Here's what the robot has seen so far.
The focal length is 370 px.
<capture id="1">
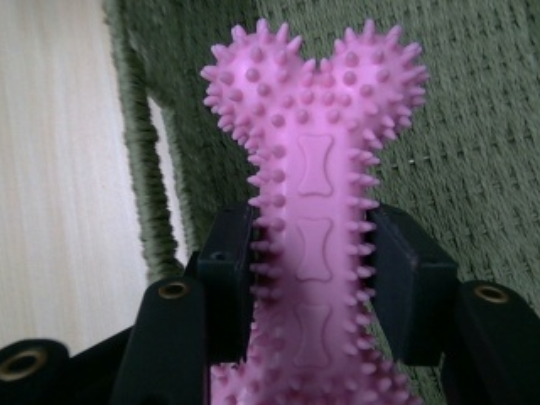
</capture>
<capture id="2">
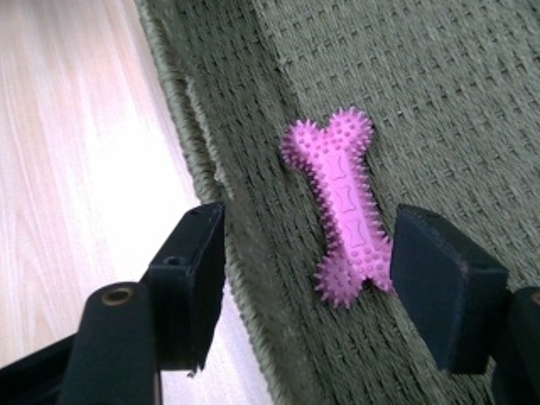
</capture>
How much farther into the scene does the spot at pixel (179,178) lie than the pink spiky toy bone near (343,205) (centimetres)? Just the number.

6.1

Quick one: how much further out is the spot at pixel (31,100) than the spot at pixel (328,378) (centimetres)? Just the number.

9.7

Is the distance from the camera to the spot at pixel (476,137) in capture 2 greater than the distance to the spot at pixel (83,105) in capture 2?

no

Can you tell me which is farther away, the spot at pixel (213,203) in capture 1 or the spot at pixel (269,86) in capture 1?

spot at pixel (213,203) in capture 1

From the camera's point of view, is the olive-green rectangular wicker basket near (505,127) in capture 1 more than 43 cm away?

no

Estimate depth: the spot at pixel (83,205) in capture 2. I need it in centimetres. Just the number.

28.5

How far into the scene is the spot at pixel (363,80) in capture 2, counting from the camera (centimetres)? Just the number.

26.0

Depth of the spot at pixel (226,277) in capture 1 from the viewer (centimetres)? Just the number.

6.7

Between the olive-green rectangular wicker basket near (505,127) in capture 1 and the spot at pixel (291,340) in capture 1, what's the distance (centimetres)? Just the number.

22.4

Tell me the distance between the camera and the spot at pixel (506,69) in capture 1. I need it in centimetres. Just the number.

23.3

